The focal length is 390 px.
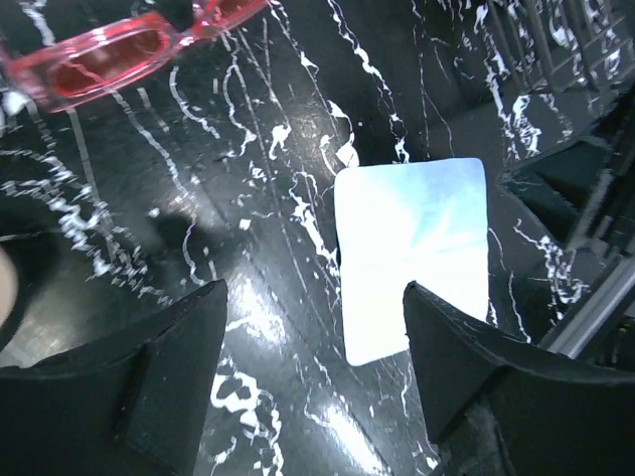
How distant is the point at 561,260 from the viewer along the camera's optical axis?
1.215 feet

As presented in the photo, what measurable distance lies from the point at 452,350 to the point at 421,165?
0.20m

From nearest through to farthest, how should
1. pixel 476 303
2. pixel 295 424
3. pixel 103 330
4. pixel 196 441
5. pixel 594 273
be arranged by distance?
pixel 196 441
pixel 103 330
pixel 295 424
pixel 476 303
pixel 594 273

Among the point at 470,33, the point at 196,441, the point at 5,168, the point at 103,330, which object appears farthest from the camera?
the point at 470,33

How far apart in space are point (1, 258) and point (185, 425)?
0.11 m

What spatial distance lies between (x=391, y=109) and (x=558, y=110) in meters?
0.18

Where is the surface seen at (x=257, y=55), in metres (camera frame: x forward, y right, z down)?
(0.219, -0.034, -0.102)

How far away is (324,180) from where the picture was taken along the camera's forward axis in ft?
0.81

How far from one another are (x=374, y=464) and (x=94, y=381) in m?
0.28

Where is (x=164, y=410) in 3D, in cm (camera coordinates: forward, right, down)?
(9.3, -3.7, 4.1)

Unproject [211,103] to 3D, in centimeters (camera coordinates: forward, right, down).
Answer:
(21.1, -5.7, -7.2)

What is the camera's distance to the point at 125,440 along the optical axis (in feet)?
0.24

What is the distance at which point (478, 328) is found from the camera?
0.326 feet

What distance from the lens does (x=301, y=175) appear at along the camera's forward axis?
0.24 metres

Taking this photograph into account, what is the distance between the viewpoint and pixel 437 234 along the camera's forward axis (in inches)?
11.53

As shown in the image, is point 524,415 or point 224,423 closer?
point 524,415

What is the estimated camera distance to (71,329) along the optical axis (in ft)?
0.62

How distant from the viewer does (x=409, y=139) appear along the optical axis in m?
0.27

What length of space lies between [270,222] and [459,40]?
0.20 meters

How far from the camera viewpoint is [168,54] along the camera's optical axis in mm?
193

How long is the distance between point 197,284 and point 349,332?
0.11 m

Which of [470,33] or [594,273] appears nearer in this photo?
[470,33]

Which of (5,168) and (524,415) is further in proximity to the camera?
(5,168)
